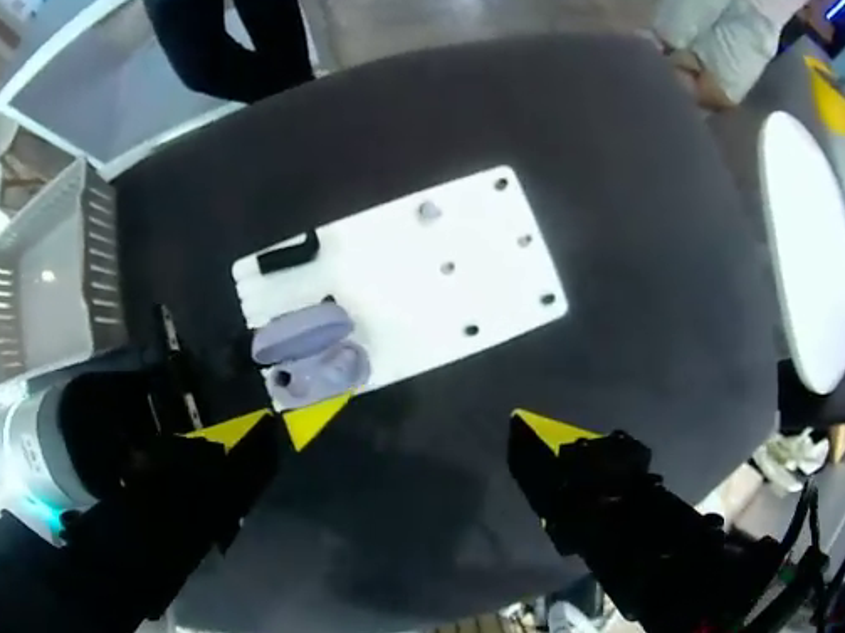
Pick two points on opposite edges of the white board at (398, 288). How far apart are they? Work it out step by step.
Physical size ≈ 15.7 cm
Edge pixels: (370, 210), (428, 370)
Size in pixels = √((428 − 370)² + (370 − 210)²) = 170 px
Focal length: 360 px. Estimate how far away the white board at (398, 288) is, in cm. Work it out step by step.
Depth = focal length × physical size / size in pixels = 360 × 15.7 / 170 = 33.2 cm
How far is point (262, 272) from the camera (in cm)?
30.5
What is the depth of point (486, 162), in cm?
34.0
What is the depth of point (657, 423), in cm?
30.6
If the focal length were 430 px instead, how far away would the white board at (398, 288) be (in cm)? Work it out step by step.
Depth = focal length × physical size / size in pixels = 430 × 15.7 / 170 = 39.7 cm
